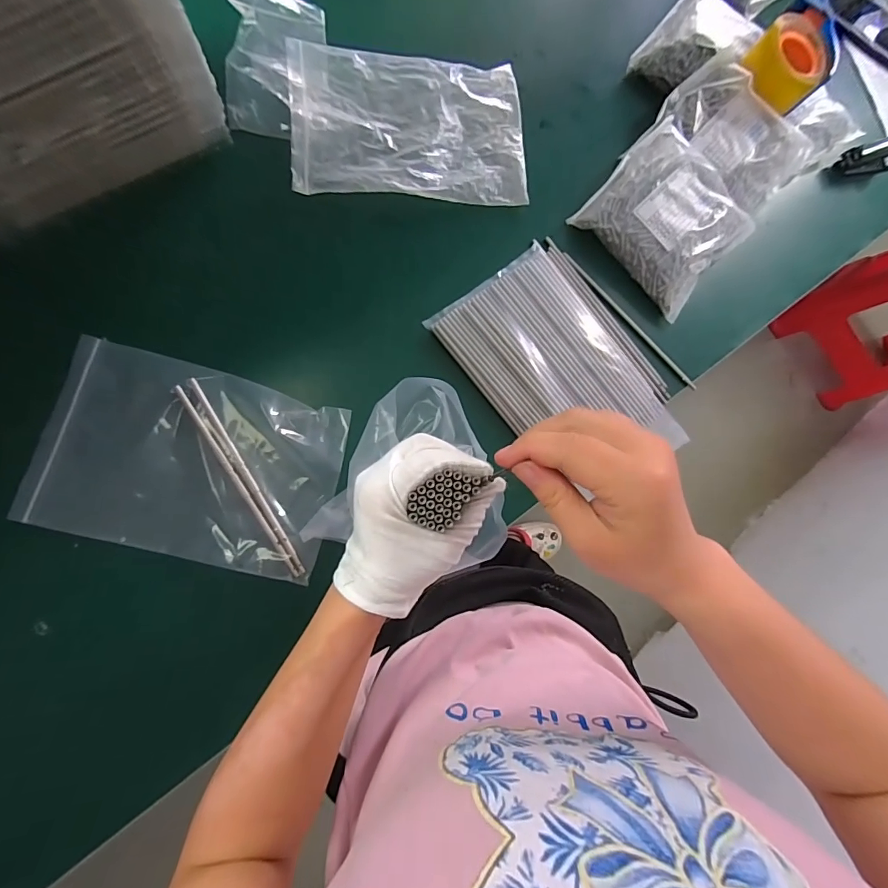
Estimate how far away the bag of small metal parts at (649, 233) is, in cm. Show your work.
Edge pixels: (628, 150), (730, 250)
True size ~ 19.2 cm
Apparent size = sqrt((730 - 628)**2 + (250 - 150)**2) = 143 px
Focal length ~ 440 px
Depth = focal length * true size / apparent size = 440 * 19.2 / 143 = 59.1 cm
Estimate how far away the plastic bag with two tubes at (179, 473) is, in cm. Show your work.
Edge pixels: (45, 426), (326, 501)
True size ~ 31.4 cm
Apparent size = sqrt((326 - 45)**2 + (501 - 426)**2) = 291 px
Depth = focal length * true size / apparent size = 440 * 31.4 / 291 = 47.5 cm
